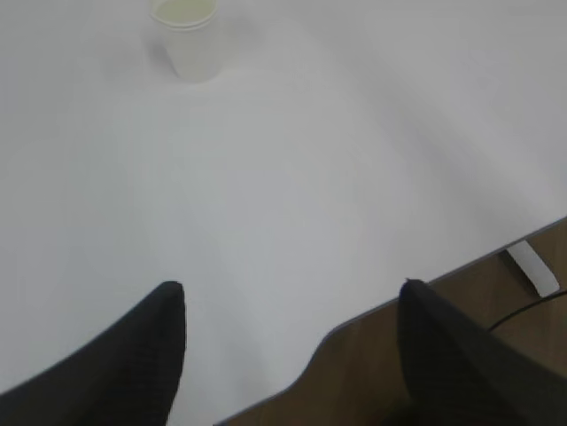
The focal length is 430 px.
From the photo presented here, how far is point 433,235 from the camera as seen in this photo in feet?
1.241

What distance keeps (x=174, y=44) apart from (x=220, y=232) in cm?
19.1

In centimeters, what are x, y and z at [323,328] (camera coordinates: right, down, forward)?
(3.1, 10.1, 33.9)

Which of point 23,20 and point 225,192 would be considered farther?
point 23,20

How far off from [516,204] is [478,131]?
3.34 inches

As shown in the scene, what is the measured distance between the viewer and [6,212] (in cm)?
39.9

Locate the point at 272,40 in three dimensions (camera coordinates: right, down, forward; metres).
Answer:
(-0.013, -0.185, 0.512)

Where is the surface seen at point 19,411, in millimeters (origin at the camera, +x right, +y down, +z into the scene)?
(-41, 33, 67)

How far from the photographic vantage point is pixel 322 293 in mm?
353

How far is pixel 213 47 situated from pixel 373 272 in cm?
27.5

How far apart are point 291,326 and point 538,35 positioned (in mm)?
437

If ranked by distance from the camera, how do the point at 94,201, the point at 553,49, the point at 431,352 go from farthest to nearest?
the point at 553,49
the point at 94,201
the point at 431,352

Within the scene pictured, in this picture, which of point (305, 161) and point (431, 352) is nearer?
point (431, 352)

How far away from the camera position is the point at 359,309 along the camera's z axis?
0.347 m

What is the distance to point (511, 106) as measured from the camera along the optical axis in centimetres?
45.1

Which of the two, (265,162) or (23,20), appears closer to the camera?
(265,162)

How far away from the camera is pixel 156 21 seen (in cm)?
41.0

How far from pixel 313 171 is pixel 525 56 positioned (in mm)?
283

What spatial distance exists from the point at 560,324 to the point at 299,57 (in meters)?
0.874

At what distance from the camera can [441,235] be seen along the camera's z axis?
1.241 feet

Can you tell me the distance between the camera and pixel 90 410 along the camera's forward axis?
0.070 meters

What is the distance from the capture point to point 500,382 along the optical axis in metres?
0.074

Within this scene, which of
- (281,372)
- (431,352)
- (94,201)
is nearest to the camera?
(431,352)
